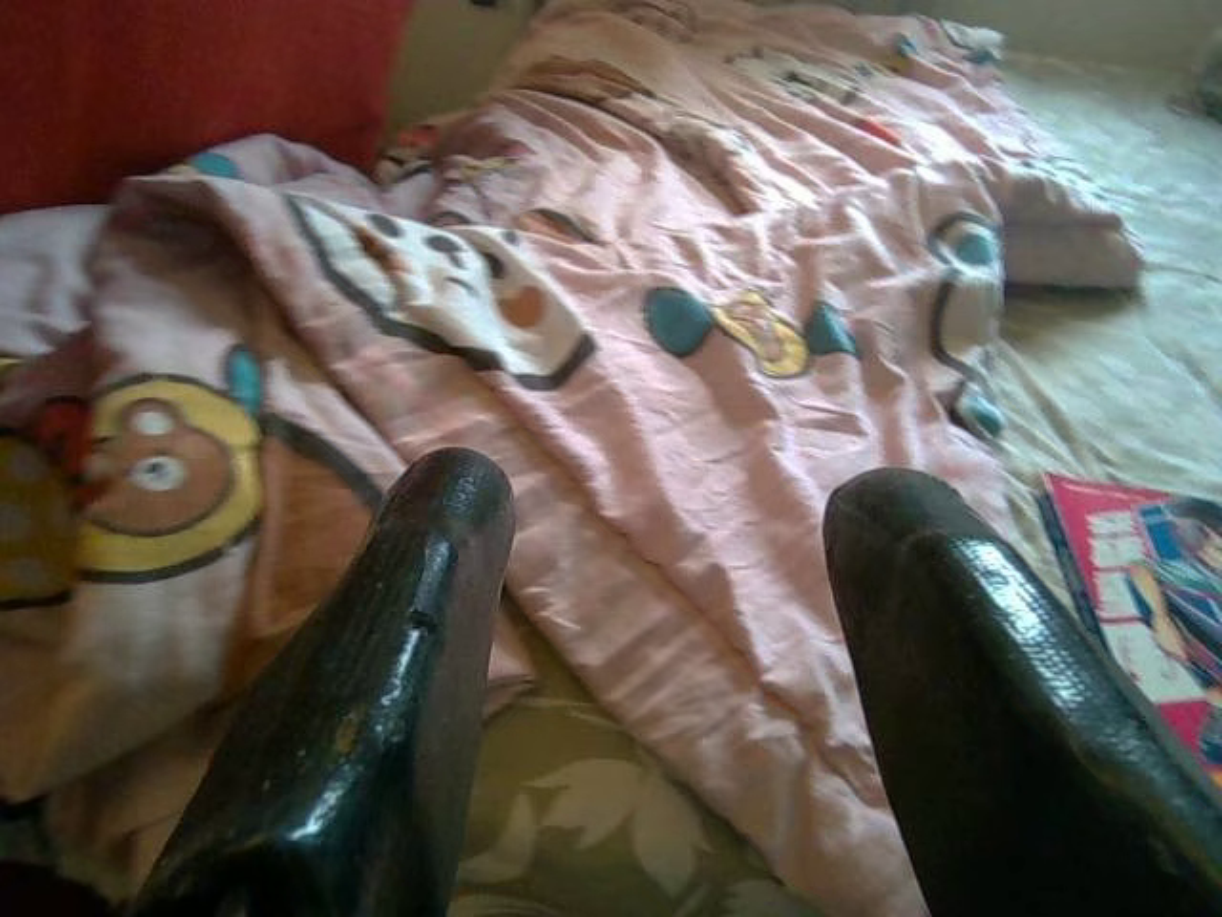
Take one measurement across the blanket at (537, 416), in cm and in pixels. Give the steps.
Actual size ≈ 45.8 cm
Edges: (58, 347), (999, 483)
Size in pixels = √((999 - 58)² + (483 - 347)²) = 951 px
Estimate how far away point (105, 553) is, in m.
0.24
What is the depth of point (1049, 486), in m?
0.45
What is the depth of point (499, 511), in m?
0.10
